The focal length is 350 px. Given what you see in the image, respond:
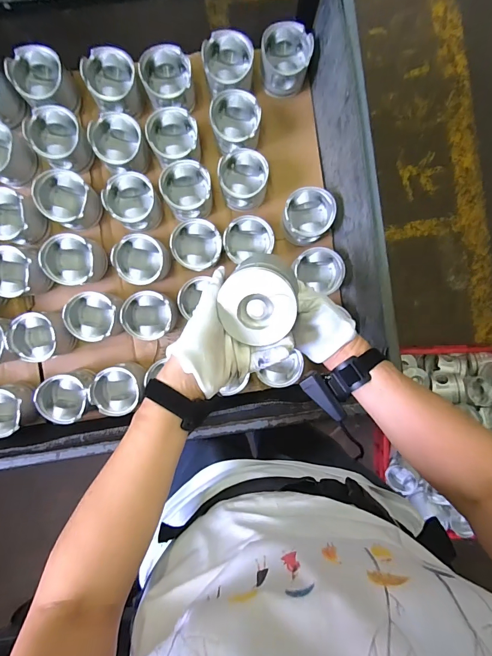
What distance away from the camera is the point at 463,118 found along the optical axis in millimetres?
1226

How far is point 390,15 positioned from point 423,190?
60.4 centimetres

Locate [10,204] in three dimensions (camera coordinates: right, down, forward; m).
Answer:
(-0.439, -0.229, 0.657)

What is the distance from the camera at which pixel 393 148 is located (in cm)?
120.8

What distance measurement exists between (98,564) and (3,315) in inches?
24.51

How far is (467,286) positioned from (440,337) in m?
0.202

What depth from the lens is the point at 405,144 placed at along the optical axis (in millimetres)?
1208

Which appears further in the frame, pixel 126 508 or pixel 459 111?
pixel 459 111

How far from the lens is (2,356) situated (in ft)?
2.161

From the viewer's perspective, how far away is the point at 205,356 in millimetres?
375

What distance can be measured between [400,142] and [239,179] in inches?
32.09

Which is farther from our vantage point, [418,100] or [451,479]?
[418,100]

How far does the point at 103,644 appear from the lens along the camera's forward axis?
10.83 inches

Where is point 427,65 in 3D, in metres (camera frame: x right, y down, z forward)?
(0.627, -0.908, 1.217)

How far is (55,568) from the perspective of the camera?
29.3cm

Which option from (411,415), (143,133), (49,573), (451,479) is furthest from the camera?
(143,133)

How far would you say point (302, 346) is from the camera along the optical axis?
465mm

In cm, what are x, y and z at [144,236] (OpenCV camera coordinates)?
(-18.8, -17.0, 64.9)

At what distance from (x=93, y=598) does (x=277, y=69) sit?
810 mm

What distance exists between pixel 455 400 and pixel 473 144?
899 millimetres

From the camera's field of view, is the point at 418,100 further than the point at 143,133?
Yes

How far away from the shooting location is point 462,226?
1.248 metres

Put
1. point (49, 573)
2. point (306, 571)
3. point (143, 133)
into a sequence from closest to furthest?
point (306, 571) < point (49, 573) < point (143, 133)
